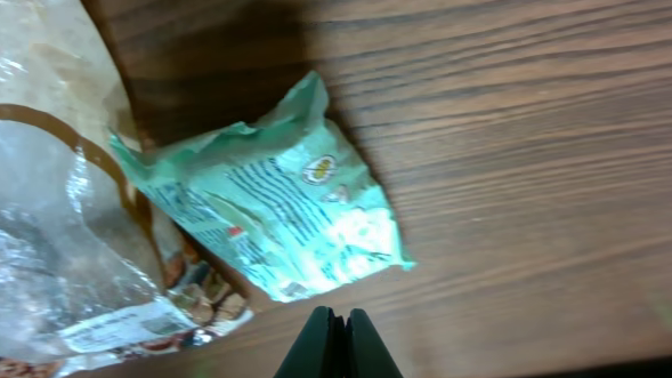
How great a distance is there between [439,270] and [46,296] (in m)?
0.194

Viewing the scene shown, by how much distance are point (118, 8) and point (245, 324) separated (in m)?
0.198

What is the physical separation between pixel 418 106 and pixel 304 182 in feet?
0.181

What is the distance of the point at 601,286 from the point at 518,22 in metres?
0.208

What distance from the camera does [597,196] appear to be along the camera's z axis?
7.25 inches

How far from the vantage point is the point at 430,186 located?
17.2 cm

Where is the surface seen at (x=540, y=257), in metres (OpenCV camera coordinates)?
(0.121, 0.041, 0.217)

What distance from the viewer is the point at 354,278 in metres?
0.182

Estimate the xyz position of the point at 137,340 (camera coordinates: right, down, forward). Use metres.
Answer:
(-0.097, 0.074, 0.180)

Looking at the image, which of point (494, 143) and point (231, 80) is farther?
point (494, 143)

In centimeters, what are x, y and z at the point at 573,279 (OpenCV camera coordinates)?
(15.4, 5.9, 23.6)

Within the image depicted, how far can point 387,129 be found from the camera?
149mm

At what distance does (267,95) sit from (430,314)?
192mm

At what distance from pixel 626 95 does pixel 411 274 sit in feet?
0.445

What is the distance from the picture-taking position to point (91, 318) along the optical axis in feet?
0.530

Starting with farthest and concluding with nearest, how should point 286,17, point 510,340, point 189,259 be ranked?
point 510,340
point 189,259
point 286,17

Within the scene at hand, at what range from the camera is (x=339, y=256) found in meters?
0.166

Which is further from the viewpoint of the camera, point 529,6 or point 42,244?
point 42,244

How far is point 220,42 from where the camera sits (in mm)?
122

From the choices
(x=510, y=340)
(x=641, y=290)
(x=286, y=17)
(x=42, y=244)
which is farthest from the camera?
(x=510, y=340)

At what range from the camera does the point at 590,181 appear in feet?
0.578

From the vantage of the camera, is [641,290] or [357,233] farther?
[641,290]

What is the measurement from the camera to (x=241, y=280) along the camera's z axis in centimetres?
21.2
